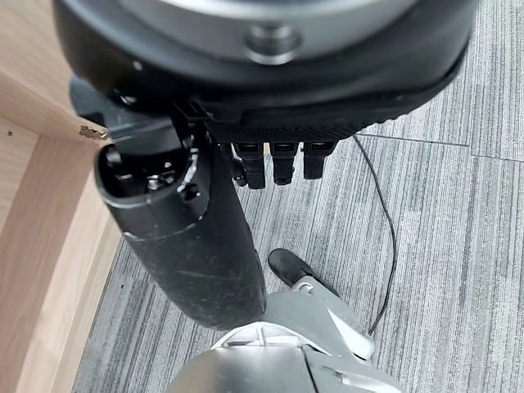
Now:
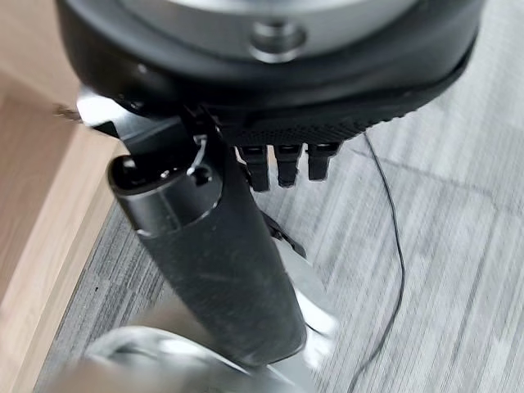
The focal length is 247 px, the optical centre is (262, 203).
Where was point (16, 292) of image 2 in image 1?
[54, 294]
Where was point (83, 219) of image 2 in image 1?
[105, 222]
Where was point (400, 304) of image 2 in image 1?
[397, 258]
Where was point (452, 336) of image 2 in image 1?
[456, 281]
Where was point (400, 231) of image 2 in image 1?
[386, 191]
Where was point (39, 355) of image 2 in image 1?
[76, 352]
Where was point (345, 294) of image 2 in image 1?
[345, 256]
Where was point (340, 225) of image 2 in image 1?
[329, 195]
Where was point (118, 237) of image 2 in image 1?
hidden
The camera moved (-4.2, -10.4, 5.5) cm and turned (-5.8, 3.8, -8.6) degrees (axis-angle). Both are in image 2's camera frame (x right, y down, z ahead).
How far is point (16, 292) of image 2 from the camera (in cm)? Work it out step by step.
In image 1: (54, 294)
Lens distortion: small
Without the rotation = (54, 294) rotated by (5.8, -3.8, 8.6) degrees = (20, 237)
Disparity in y = 237 - 292 = -55 px
Pixels from centre = 237 - 203 = 34 px
Depth = (focal length * move down - pixels from centre * move ahead) / disparity = (247 * (-10.4) - 34 * 5.5) / (-55) = (-2568.8 - 187) / (-55) = -2755.8 / (-55) = 50.1 cm
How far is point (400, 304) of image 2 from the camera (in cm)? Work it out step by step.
In image 1: (397, 258)
Lens distortion: small
Without the rotation = (397, 258) rotated by (5.8, -3.8, 8.6) degrees = (367, 248)
Disparity in y = 248 - 304 = -56 px
Pixels from centre = 248 - 203 = 45 px
Depth = (focal length * move down - pixels from centre * move ahead) / disparity = (247 * (-10.4) - 45 * 5.5) / (-56) = (-2568.8 - 247.5) / (-56) = -2816.3 / (-56) = 50.3 cm
